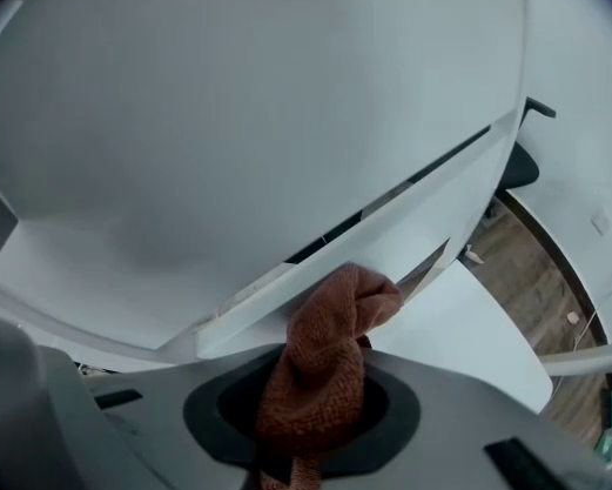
Measure how far pixel (463, 321) and pixel (294, 344) are from each other.
A: 0.35 meters
B: 0.16 meters
A
Measure how far pixel (387, 356) and pixel (343, 389) are from each other.
A: 0.05 meters
B: 0.03 meters
B
Measure how far pixel (449, 310) and pixel (321, 313) are from each other.
A: 0.18 meters
B: 0.10 meters
C: 0.33 meters
C
For my depth test, please say which of pixel (463, 321) and pixel (321, 313) is the farther object.
A: pixel (321, 313)
B: pixel (463, 321)
B
the depth at pixel (343, 389)?
A: 0.09 meters
B: 0.06 meters
B
Say the depth of pixel (323, 293).
A: 0.15 meters
B: 0.10 meters
B
